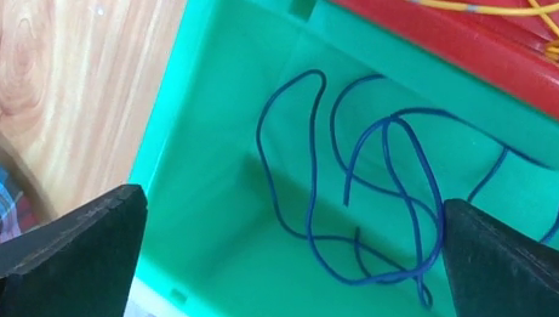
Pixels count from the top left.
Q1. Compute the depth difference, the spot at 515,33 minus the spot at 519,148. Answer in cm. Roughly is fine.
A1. 3 centimeters.

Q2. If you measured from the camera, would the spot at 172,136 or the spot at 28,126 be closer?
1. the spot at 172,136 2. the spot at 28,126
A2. 1

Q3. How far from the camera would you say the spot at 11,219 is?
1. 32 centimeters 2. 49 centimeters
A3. 1

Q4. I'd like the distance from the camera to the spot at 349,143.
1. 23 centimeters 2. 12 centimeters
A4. 1

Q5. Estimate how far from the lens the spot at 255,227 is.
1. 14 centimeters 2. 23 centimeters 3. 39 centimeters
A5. 2

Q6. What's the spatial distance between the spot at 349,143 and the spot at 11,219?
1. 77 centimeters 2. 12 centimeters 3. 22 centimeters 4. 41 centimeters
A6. 3

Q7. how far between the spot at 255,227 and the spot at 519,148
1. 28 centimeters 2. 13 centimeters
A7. 2

